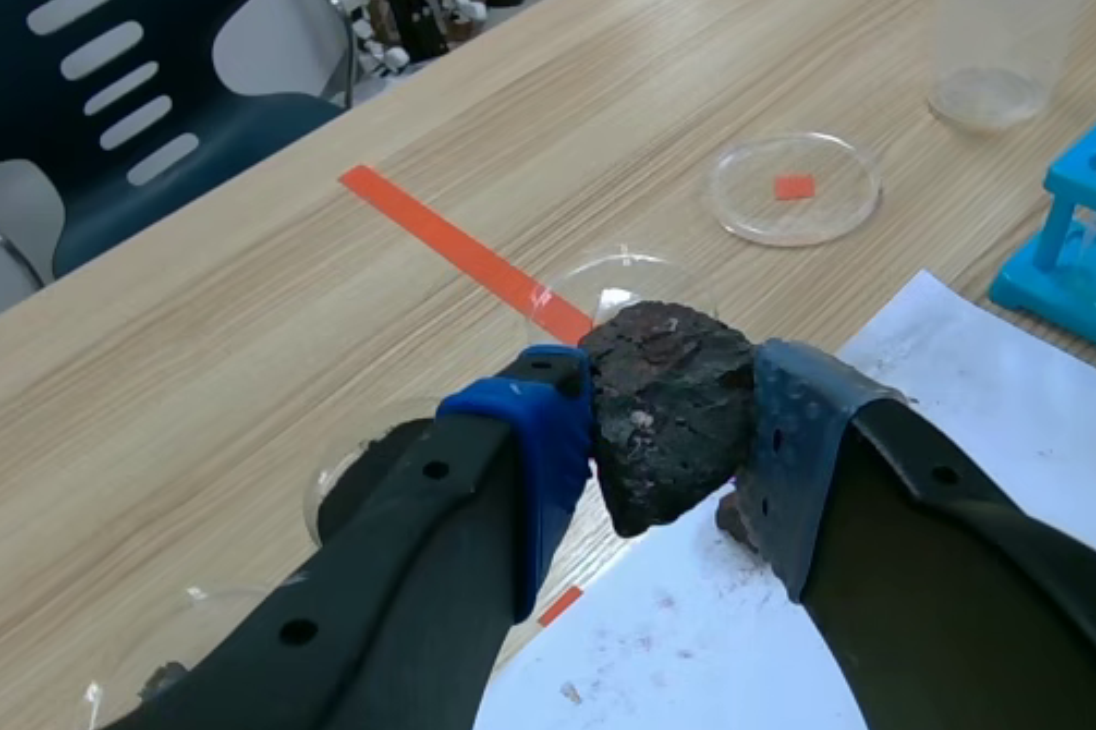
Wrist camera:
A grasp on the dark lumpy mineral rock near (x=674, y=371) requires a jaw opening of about 2.4 cm.
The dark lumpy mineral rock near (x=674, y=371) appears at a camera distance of 12.8 cm.
